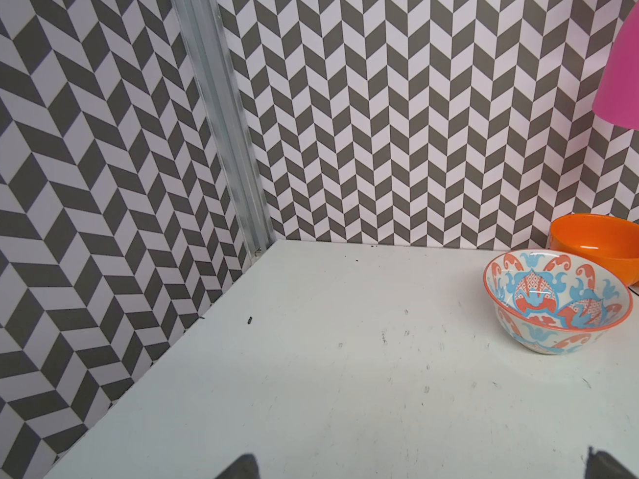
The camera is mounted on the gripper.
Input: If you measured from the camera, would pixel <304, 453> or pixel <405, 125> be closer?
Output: pixel <304, 453>
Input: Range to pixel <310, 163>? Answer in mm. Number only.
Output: 498
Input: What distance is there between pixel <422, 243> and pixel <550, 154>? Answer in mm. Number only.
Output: 205
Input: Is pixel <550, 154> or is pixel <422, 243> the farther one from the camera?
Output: pixel <422, 243>
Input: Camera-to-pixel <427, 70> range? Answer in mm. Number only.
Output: 394
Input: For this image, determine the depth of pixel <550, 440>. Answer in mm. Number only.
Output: 193
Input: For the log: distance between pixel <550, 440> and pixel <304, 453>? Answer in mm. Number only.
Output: 176
